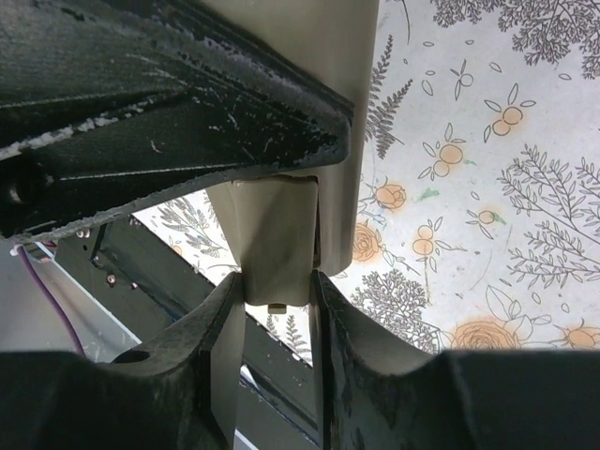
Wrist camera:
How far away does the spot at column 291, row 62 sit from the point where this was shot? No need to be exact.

8 cm

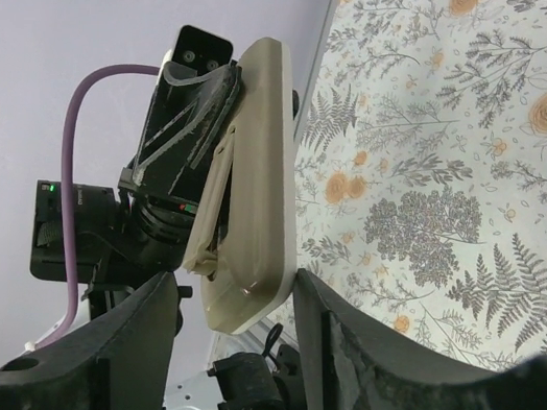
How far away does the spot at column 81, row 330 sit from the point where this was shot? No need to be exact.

9 cm

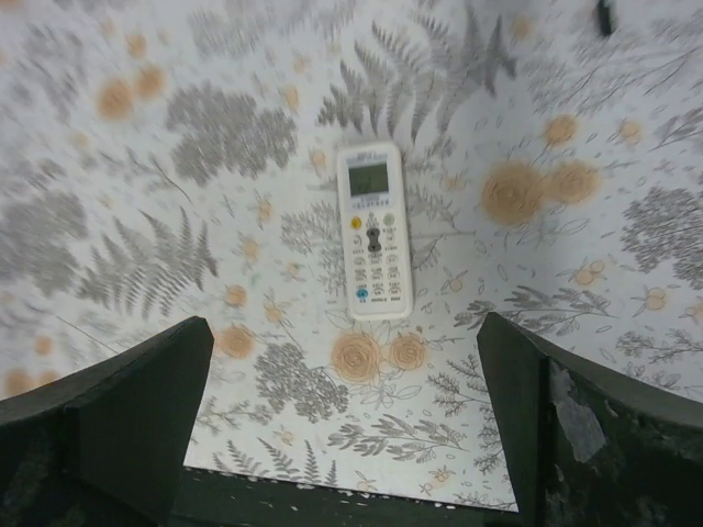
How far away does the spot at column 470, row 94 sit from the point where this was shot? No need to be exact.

36 cm

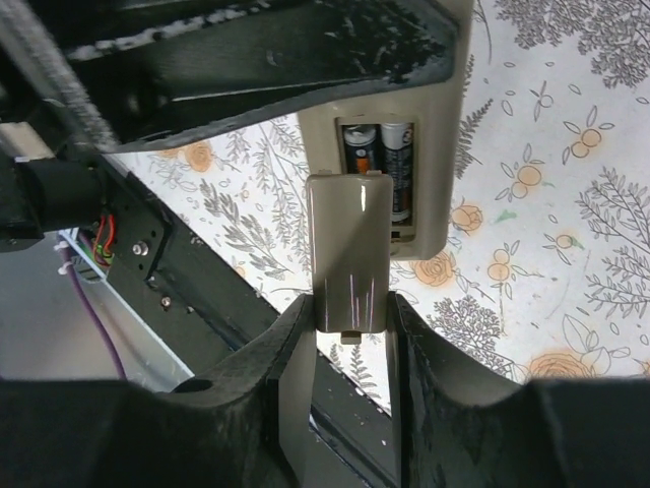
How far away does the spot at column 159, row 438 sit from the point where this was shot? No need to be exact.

4 cm

